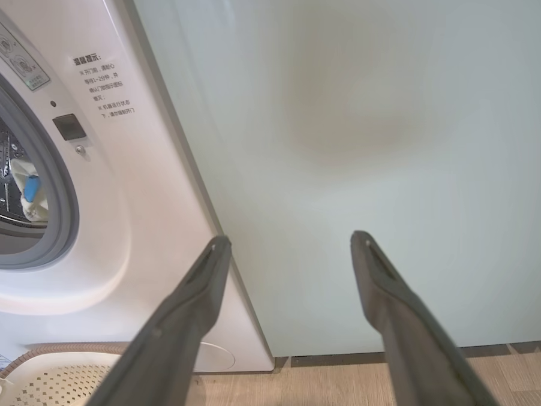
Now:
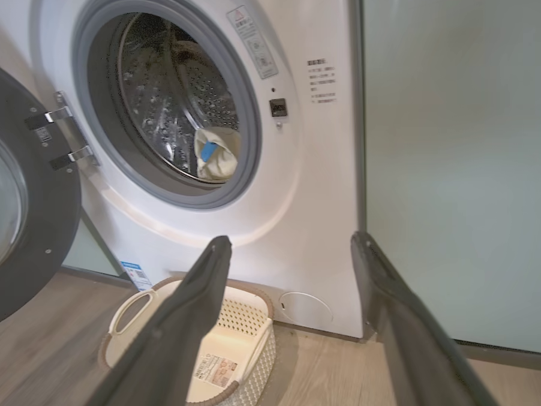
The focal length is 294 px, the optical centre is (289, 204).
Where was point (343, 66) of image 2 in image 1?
[125, 62]
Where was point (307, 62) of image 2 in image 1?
[73, 61]
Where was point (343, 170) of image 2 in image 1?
[180, 197]
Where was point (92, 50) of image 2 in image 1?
out of view
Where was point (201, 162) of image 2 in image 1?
[26, 202]
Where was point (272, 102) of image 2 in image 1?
[58, 120]
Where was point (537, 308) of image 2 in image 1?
[437, 306]
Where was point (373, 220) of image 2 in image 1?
[238, 250]
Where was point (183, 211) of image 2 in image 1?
[10, 273]
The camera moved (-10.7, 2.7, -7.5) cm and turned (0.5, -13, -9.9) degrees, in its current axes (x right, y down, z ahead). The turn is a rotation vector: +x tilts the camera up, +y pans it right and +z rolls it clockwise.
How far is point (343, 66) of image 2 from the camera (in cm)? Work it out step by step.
In image 1: (125, 62)
Lens distortion: small
Corrected for the turn = (125, 62) rotated by (-0.5, 13, 9.9) degrees = (227, 58)
Disparity in x = 227 - 343 = -116 px
Pixels from centre = 227 - 289 = -62 px
Depth = (focal length * move right - pixels from centre * move ahead) / disparity = (294 * (-10.7) - (-62) * (-7.5)) / (-116) = (-3145.8 - 465) / (-116) = -3610.8 / (-116) = 31.1 cm
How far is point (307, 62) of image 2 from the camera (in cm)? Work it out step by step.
In image 1: (73, 61)
Lens distortion: too large to triangulate
Depth by eye: about 31.6 cm
